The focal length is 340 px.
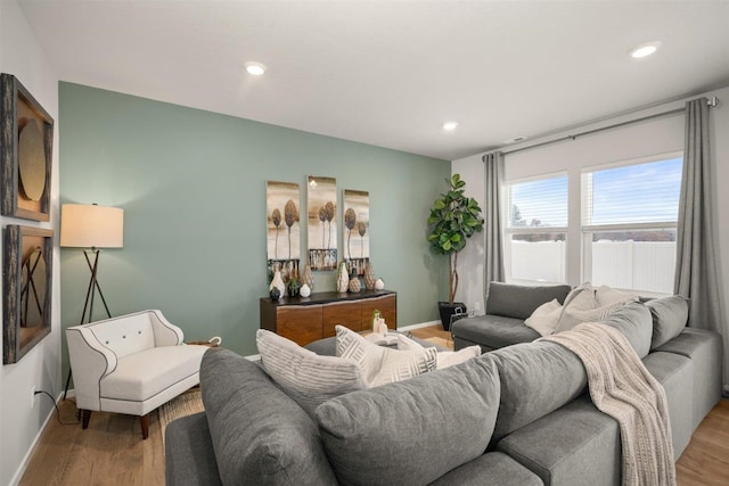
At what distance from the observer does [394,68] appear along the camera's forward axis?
8.48ft

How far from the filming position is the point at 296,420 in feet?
2.88

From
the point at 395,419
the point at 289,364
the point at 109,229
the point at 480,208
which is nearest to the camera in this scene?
the point at 395,419

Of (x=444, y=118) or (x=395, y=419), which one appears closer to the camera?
(x=395, y=419)

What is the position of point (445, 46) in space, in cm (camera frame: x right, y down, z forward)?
(55, -133, 229)

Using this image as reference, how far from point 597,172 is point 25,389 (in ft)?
17.1

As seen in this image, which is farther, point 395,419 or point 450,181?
point 450,181

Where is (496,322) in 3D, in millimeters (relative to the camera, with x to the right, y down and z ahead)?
(1320, 800, 3416)

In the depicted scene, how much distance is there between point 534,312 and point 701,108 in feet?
7.46

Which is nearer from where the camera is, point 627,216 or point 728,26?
point 728,26

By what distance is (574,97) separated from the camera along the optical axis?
312 cm

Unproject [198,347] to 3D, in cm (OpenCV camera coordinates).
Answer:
(-136, 86, 280)

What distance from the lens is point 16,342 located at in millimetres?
1747

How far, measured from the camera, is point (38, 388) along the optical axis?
222 cm

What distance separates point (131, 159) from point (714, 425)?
5025 mm

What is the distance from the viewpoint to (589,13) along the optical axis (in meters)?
1.97

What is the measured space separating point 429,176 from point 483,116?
67.6 inches

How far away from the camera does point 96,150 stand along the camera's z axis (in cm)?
290

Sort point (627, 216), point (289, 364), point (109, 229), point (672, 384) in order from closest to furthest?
point (289, 364) < point (672, 384) < point (109, 229) < point (627, 216)

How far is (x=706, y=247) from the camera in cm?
296

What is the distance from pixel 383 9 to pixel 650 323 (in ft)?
7.87

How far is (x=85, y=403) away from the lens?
2.26 meters

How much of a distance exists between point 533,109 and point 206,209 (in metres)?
3.43
